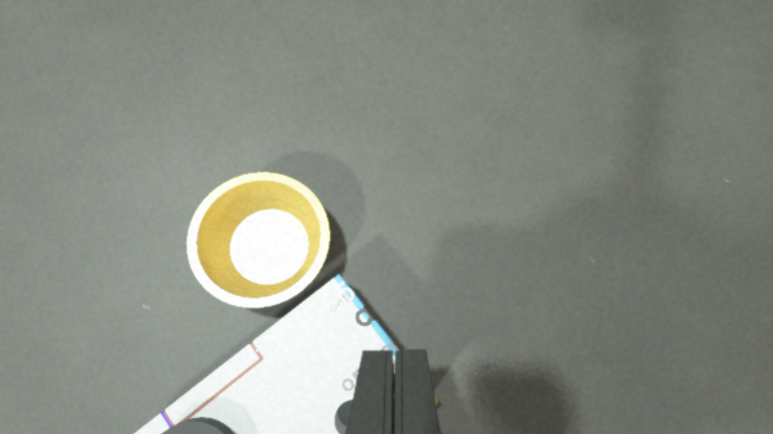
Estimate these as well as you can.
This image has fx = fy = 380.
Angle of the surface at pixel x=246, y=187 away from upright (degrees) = 17
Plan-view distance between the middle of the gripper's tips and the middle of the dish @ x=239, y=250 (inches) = 2.7
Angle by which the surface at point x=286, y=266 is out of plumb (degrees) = 90
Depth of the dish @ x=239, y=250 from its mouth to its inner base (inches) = 0.6
